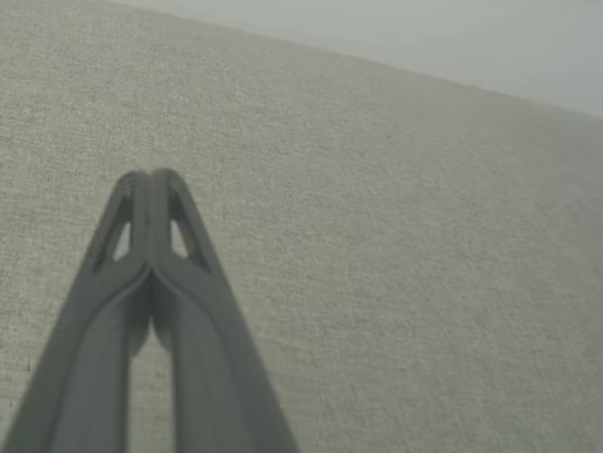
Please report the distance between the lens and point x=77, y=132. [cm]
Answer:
approx. 26.7 centimeters
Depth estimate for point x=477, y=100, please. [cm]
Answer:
approx. 50.0 centimeters
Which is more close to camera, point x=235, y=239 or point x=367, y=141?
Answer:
point x=235, y=239
